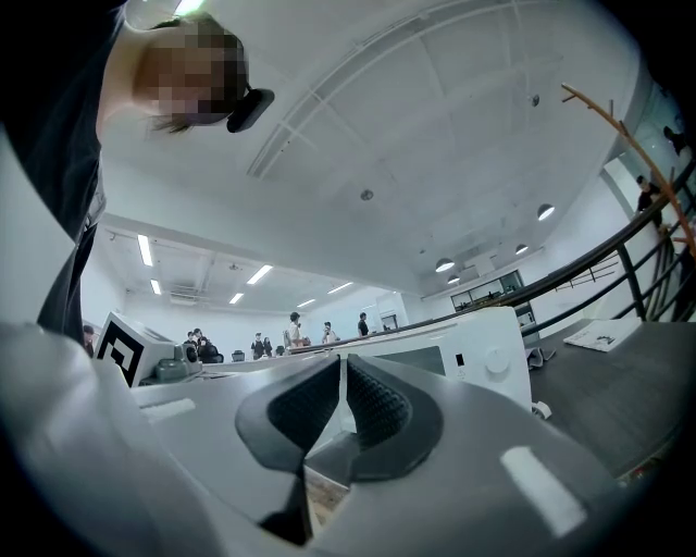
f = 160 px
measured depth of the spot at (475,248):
502.1 centimeters
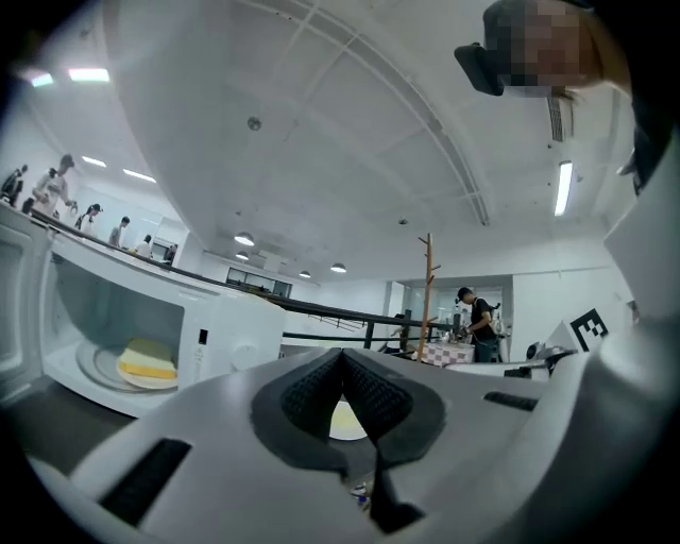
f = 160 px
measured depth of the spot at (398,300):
507.7 centimeters
